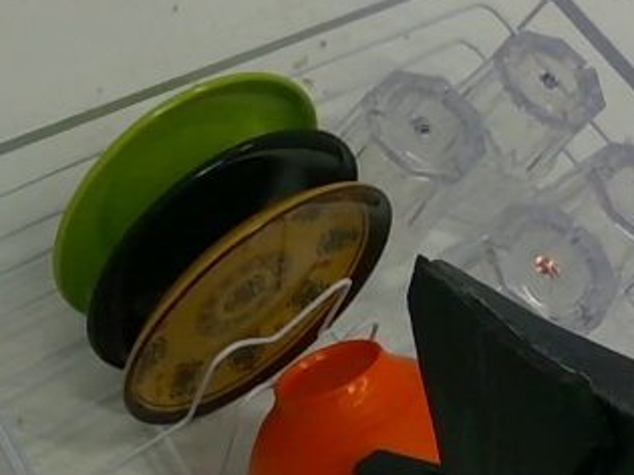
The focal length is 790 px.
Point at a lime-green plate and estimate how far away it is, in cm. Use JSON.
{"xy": [224, 111], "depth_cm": 33.1}
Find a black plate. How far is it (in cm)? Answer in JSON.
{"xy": [268, 170], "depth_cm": 31.8}
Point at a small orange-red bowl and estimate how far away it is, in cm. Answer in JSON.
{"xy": [349, 401], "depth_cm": 29.8}
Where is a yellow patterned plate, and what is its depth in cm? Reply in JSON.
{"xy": [321, 236], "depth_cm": 35.3}
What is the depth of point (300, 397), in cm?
31.1
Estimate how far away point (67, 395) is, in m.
0.393
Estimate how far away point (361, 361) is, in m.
0.315
